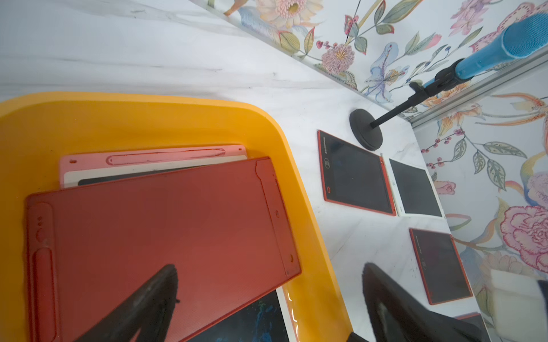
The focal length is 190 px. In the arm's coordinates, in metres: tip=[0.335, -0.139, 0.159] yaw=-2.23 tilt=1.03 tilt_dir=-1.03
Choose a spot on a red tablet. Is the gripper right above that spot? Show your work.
Red tablet: at (202, 219)
Spot straight below the gripper: (210, 271)
Gap right in the image: about -0.014 m
Gap up in the image: about 0.046 m
Image right, in the arm's axes = (cos(yaw), sin(yaw)) = (cos(-2.23), sin(-2.23)) = (-0.612, -0.790)
Image up, in the arm's axes = (-sin(yaw), cos(yaw)) = (0.790, -0.612)
Move = gap right * image right + gap up * image up = -0.014 * (-0.612, -0.790) + 0.046 * (0.790, -0.612) = (0.045, -0.017) m
Goal = tip + move = (0.335, -0.139) + (0.045, -0.017) = (0.380, -0.156) m
Distance to move = sqrt(0.045^2 + (-0.017)^2) = 0.048 m
Lined up (within 0.02 m)? 0.048 >= 0.02, so no
